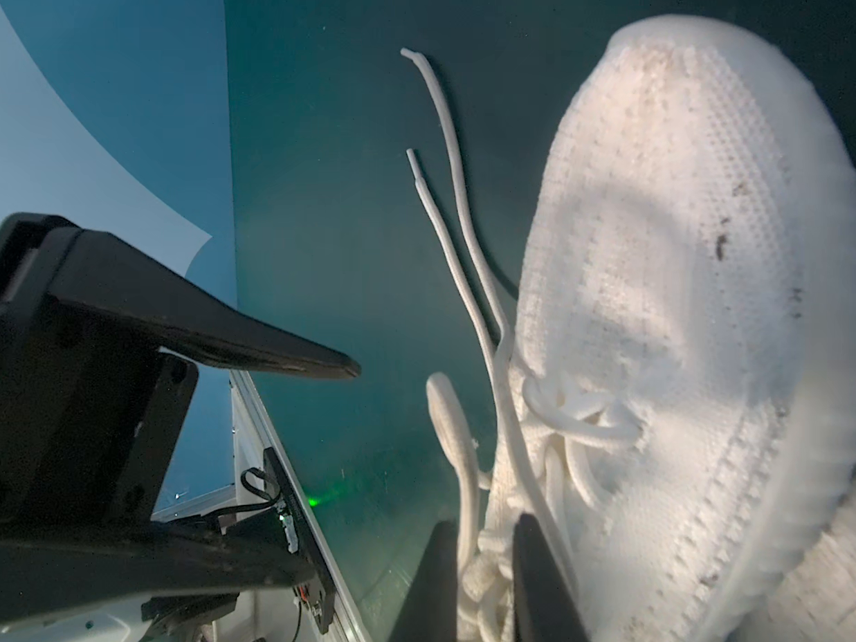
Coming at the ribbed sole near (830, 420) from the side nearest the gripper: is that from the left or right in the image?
left
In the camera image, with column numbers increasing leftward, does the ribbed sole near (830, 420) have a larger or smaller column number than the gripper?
smaller
